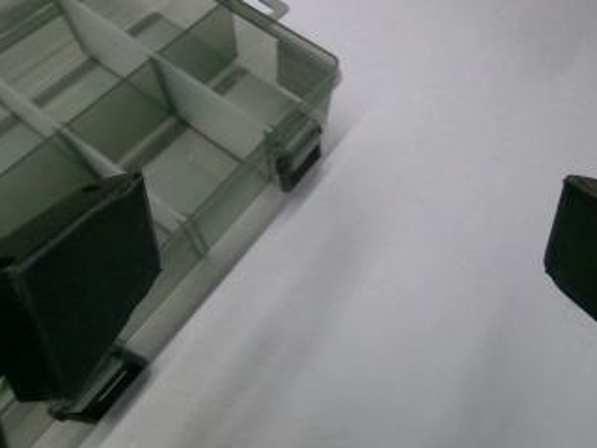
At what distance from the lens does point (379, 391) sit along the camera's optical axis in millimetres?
163

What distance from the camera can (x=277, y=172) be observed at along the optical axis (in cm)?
18.3

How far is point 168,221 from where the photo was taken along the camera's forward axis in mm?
157

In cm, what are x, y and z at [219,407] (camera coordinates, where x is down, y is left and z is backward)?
(7.2, 3.1, -16.0)

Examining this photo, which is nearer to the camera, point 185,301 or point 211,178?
point 185,301

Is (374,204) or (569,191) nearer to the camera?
(569,191)

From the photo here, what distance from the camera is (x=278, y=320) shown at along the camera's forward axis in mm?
173

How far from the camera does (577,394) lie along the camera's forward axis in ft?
0.54

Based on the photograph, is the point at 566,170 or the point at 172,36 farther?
the point at 172,36

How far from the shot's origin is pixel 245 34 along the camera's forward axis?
203mm

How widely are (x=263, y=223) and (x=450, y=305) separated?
93 mm

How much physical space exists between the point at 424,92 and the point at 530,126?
6.3 cm

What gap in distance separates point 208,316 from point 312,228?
6.0 cm

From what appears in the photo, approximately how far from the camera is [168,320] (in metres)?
0.17

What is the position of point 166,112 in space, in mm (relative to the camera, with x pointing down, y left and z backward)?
(-55, 65, -206)

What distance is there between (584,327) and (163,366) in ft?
0.61

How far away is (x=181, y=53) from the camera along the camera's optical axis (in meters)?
0.19
